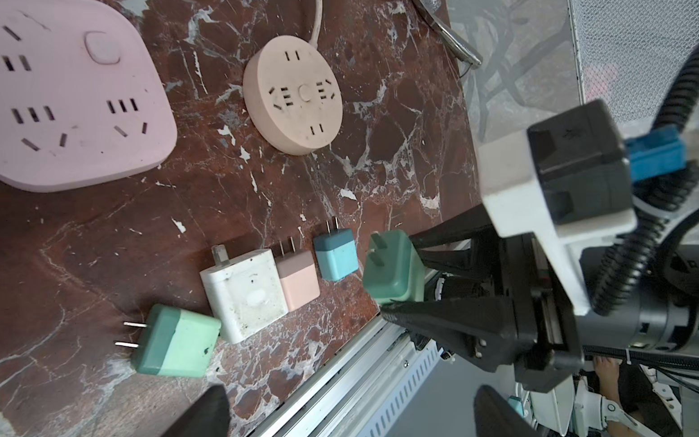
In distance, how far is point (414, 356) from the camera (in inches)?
17.15

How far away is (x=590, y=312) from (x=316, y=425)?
27.5 centimetres

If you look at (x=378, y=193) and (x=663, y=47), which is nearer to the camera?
(x=378, y=193)

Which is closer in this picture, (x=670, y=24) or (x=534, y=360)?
(x=534, y=360)

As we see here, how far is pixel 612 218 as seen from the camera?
0.354ft

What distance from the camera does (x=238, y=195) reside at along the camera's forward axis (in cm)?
27.7

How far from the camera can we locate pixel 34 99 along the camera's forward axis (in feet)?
0.558

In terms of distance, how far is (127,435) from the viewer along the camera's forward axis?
0.676 ft

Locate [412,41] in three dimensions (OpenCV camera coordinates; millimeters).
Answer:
(103, -270, 505)

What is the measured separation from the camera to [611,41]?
1.561 feet

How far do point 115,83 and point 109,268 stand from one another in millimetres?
114

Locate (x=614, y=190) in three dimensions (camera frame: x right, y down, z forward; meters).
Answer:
(0.090, -0.009, 0.101)

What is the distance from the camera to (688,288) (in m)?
0.148

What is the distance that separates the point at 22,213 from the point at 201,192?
4.07 inches

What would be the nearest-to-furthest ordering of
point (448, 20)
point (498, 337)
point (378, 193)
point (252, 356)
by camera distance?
point (498, 337)
point (252, 356)
point (378, 193)
point (448, 20)

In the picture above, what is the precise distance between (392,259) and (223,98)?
0.206 meters

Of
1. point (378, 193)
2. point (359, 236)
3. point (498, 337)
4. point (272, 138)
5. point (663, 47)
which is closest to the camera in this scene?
point (498, 337)

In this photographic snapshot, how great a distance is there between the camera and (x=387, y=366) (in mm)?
395

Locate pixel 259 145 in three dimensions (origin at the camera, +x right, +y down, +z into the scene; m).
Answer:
(-0.086, -0.065, 0.297)

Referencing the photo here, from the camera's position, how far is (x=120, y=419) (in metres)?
0.204

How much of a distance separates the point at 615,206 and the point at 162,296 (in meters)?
0.272

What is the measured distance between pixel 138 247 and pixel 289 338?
0.153 m

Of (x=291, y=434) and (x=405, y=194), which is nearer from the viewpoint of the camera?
(x=291, y=434)
